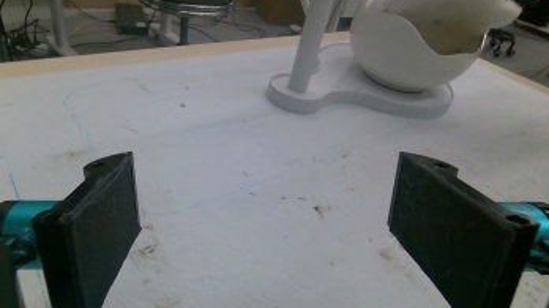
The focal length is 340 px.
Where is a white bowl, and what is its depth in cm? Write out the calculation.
Pixel: (399, 62)
Edges: (353, 19), (459, 74)
Size in the image = √((459 - 353)² + (74 - 19)²) = 119 px
True size ≈ 12.3 cm
Distance = focal length · true size / size in the image = 340 · 12.3 / 119 = 35.1 cm
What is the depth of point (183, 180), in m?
0.241
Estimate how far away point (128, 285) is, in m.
0.176
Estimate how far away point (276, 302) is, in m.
0.181
